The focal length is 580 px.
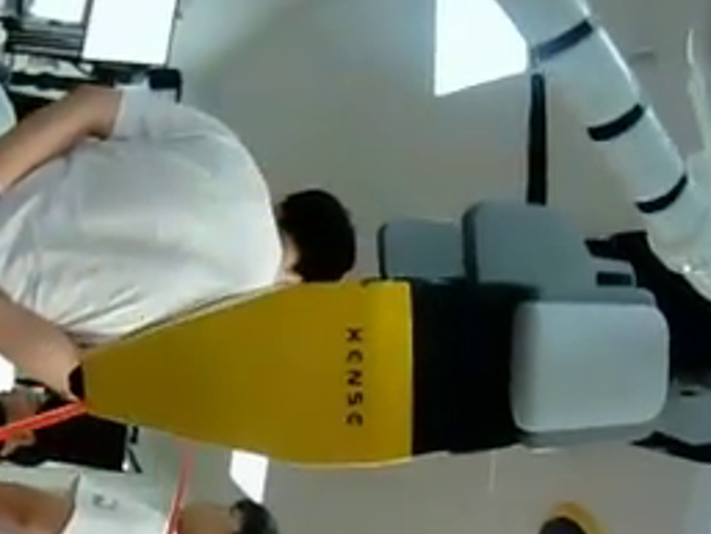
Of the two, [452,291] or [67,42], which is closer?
[452,291]

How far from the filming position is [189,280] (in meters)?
0.871

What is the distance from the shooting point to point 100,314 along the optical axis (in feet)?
2.634

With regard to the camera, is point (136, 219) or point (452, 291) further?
point (136, 219)

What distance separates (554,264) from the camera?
104 millimetres

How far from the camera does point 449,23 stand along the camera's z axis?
2686mm

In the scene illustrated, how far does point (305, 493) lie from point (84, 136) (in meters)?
2.672

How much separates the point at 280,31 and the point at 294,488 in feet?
11.262

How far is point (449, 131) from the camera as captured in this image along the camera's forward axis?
2630 mm

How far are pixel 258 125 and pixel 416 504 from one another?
3206 millimetres

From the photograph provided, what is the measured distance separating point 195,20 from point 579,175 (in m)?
3.623

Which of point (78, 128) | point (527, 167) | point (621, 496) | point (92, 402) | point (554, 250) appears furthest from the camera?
point (527, 167)

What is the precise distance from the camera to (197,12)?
4.348 meters

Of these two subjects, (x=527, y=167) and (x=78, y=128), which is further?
(x=527, y=167)

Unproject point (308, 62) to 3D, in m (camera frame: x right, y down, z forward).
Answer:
(-0.236, -1.446, 3.964)

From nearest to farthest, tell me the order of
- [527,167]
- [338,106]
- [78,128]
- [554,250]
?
[554,250]
[78,128]
[527,167]
[338,106]

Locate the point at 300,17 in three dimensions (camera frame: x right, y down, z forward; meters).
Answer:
(-0.277, -1.910, 4.199)

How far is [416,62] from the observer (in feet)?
9.565

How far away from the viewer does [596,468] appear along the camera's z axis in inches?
66.20

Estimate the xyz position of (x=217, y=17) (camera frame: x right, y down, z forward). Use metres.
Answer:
(-0.951, -2.087, 4.437)

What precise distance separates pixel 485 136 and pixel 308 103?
176.4 cm

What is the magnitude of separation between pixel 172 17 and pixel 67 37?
0.515 m

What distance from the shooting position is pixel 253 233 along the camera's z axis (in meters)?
0.978
